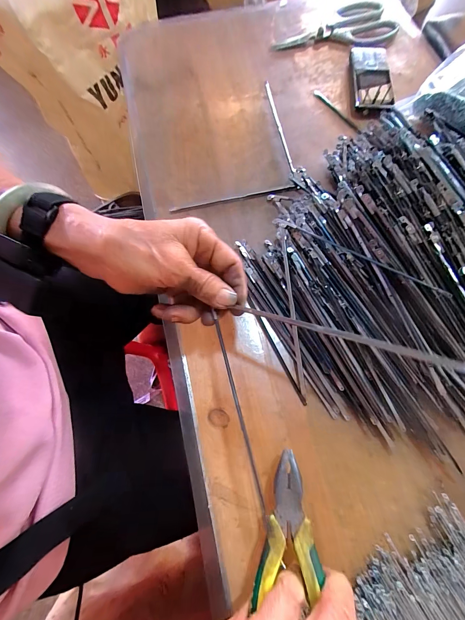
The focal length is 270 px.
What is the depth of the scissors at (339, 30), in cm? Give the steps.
Edge pixels: (272, 44), (393, 39)
Actual size across the line of sight ≈ 19.3 cm
Apparent size = √((393 − 272)² + (44 − 39)²) = 121 px
Depth = focal length × actual size ÷ apparent size = 270 × 19.3 ÷ 121 = 43.1 cm
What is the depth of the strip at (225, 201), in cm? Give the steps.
Edge pixels: (169, 211), (297, 187)
Actual size across the line of sight ≈ 16.3 cm
Apparent size = √((297 − 169)² + (211 − 187)²) = 130 px
Depth = focal length × actual size ÷ apparent size = 270 × 16.3 ÷ 130 = 33.9 cm
